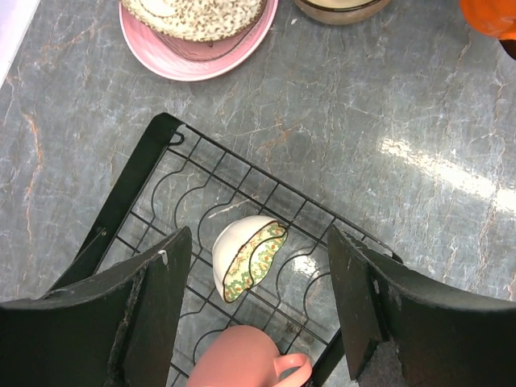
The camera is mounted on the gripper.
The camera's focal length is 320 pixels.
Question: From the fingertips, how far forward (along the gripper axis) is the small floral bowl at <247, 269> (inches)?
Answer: Looks like 3.4 in.

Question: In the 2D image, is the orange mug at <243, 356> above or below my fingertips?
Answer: In the 2D image, the orange mug at <243, 356> is below the fingertips.

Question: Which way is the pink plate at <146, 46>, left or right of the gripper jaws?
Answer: Left.

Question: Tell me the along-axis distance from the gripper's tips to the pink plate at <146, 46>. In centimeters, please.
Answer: 30.3 cm.

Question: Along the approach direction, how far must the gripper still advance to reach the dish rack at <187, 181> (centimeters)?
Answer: 18.3 cm or so.

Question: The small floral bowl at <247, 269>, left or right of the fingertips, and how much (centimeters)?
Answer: Maybe 1.5 cm left.

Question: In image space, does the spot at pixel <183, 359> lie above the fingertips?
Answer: No.

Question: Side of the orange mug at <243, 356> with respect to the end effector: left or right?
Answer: I'd say left.

